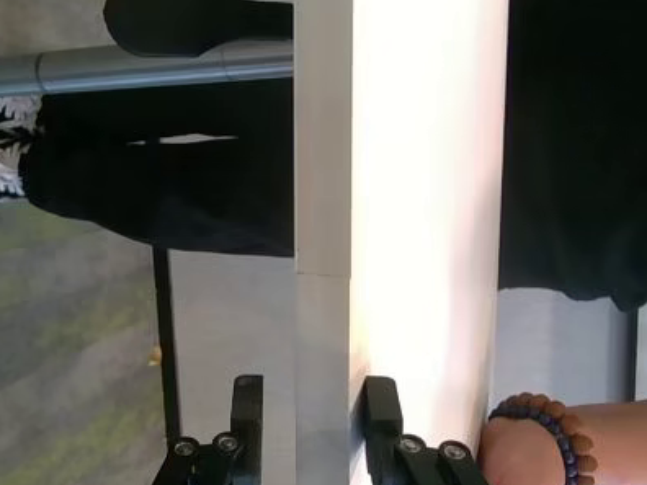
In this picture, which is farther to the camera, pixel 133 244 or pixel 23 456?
pixel 133 244

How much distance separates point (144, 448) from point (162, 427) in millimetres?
80

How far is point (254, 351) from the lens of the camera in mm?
1480

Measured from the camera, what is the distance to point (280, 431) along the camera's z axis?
1482mm

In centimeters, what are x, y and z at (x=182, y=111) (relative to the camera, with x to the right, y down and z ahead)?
(-18.2, -16.8, 81.4)

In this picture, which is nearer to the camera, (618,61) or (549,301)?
(618,61)

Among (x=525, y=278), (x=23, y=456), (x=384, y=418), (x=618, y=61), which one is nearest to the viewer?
(x=384, y=418)

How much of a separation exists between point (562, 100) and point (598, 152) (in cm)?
6.1

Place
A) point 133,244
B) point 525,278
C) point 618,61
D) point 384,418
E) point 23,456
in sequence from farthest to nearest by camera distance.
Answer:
point 133,244
point 23,456
point 525,278
point 618,61
point 384,418

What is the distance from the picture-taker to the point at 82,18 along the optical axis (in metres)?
1.238

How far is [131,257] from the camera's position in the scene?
1.419 meters

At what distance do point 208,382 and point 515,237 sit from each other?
102.2cm

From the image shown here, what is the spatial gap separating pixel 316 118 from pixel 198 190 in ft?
1.973

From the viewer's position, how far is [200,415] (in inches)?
61.45

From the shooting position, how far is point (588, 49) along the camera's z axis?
0.640m

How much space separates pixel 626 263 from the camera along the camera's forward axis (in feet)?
2.174

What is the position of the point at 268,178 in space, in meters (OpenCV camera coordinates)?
(-0.062, -0.072, 0.722)

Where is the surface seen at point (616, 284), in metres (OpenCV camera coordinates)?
(0.298, 0.043, 0.687)

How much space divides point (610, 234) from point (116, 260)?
1019 millimetres

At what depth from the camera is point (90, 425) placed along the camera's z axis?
1.295m

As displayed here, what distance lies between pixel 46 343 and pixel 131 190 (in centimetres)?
52.6

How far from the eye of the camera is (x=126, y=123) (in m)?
0.864

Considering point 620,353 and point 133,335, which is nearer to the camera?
point 620,353
